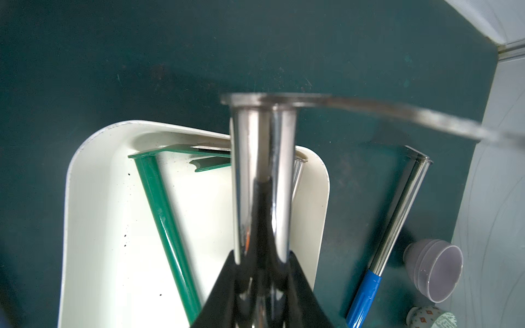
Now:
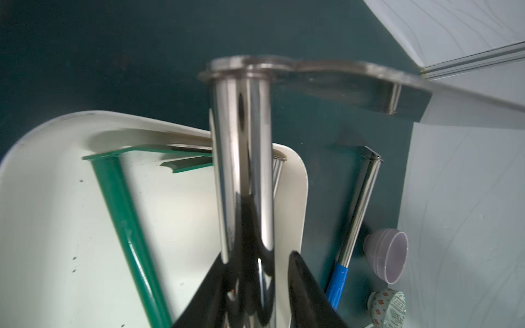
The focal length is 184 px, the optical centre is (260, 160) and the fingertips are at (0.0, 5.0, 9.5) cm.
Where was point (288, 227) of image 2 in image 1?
[306, 230]
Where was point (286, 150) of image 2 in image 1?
[307, 152]
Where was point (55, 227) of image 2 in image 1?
[111, 210]
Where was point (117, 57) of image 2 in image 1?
[155, 69]
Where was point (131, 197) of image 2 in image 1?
[165, 189]
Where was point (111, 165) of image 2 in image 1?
[149, 162]
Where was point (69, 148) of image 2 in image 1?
[119, 148]
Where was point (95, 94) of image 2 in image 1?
[135, 102]
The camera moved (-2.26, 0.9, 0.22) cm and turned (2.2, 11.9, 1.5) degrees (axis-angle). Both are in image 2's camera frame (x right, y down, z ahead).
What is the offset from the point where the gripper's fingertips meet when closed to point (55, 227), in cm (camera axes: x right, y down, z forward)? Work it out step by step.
Match in image 1: (111, 210)
Lens distortion: small
Without the rotation = (111, 210) rotated by (-2.2, -11.9, -1.5) degrees = (33, 236)
Disparity in x = 33 - 55 = -22 px
Pixels from centre = 33 - 260 = -227 px
Depth = (focal length * move right - pixels from centre * move ahead) / disparity = (184 * (-2.26) - (-227) * 0.22) / (-22) = (-415.84 - (-49.94)) / (-22) = -365.9 / (-22) = 16.6 cm
Right of the camera ~ -18.6 cm
Down from the camera ~ 5.7 cm
From the fingertips = (right, down, depth) - fingertips = (-18.6, 5.7, 16.6) - (0.0, 5.0, 9.5) = (-18.6, 0.7, 7.1) cm
Between the fingers? no
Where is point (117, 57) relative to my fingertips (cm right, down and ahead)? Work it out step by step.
Match in image 1: (155, 69)
Lens distortion: small
Without the rotation = (155, 69) rotated by (-2.2, -11.9, -1.5) degrees = (97, 68)
Disparity in x = 97 - 117 = -20 px
Pixels from centre = 97 - 260 = -163 px
Depth = (focal length * move right - pixels from centre * move ahead) / disparity = (184 * (-2.26) - (-163) * 0.22) / (-20) = (-415.84 - (-35.86)) / (-20) = -379.98 / (-20) = 19.0 cm
Right of the camera ~ -14.8 cm
Down from the camera ~ -10.0 cm
From the fingertips = (right, down, depth) - fingertips = (-14.8, -10.0, 19.0) - (0.0, 5.0, 9.5) = (-14.8, -15.0, 9.5) cm
Between the fingers? no
